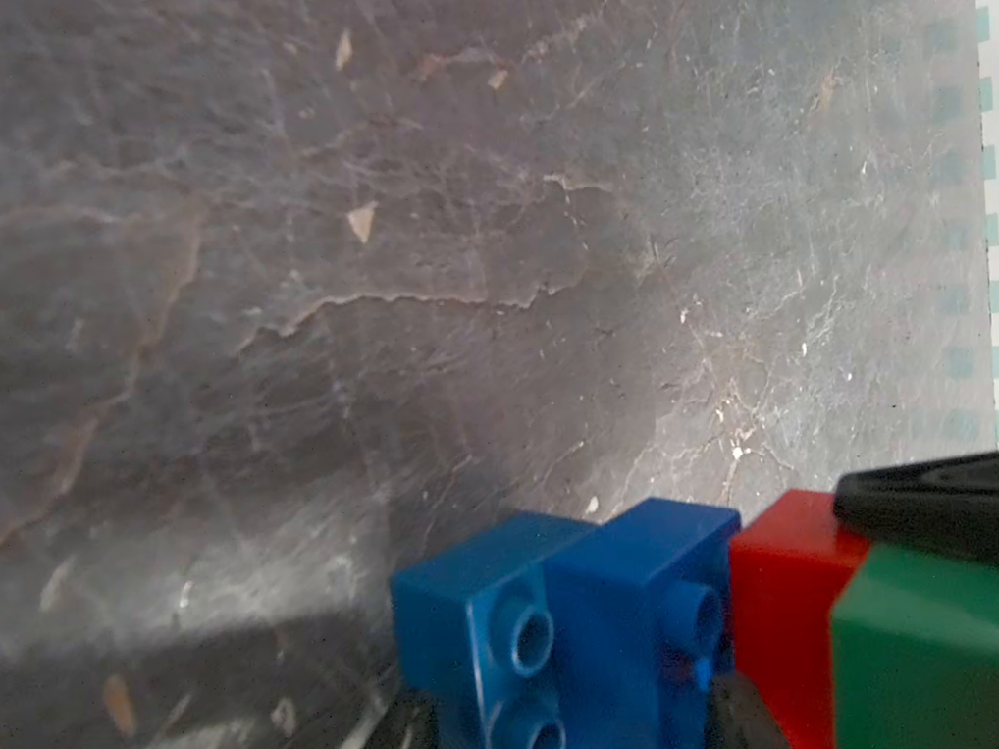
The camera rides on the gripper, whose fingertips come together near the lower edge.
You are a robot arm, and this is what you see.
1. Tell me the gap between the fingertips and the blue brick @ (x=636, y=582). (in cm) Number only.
2.1
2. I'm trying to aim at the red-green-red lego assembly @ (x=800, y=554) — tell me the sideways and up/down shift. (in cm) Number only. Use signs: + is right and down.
[3.5, -1.9]
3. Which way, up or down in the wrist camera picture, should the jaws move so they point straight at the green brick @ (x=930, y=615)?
up
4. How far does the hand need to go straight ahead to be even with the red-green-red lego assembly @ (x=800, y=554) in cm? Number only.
1.1
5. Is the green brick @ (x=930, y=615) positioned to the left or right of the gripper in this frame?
right
